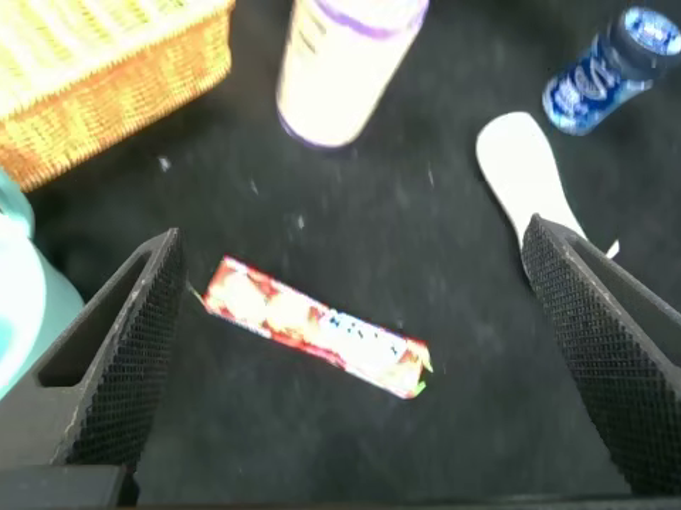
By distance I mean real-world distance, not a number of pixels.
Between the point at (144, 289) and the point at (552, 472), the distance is 27.7 centimetres.
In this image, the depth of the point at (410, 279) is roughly 29.3 centimetres.
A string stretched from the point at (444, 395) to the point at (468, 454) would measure 3.4 centimetres.
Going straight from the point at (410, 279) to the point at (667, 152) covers 27.0 centimetres.
